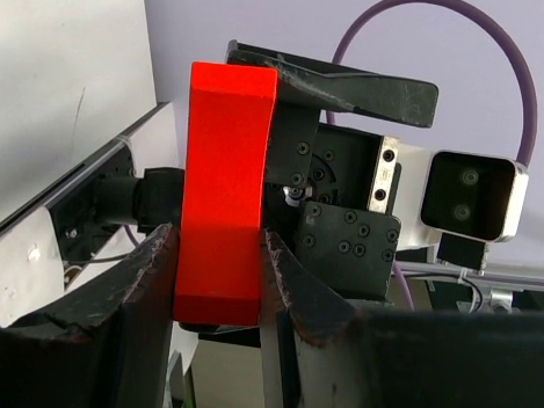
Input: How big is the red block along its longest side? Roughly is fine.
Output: 0.08 metres
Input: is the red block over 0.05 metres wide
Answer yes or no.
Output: no
